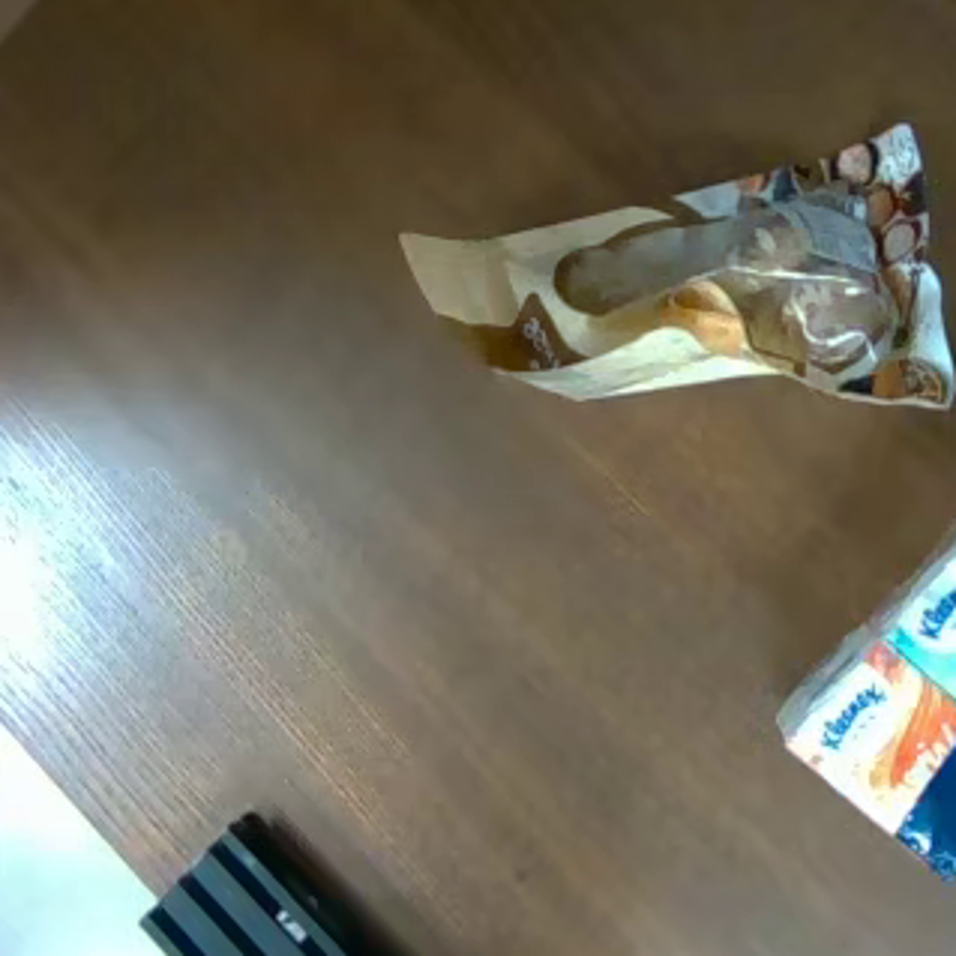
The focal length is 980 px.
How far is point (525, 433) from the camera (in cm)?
43.1
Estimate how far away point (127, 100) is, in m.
0.471
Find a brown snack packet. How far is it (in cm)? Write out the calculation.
Location: (753, 280)
Edge pixels: (486, 361), (926, 265)
Apparent size = sqrt((926 - 486)^2 + (361 - 265)^2) = 450 px
True size: about 17.5 cm
Depth = focal length * true size / apparent size = 980 * 17.5 / 450 = 38.1 cm
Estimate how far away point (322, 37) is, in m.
0.459
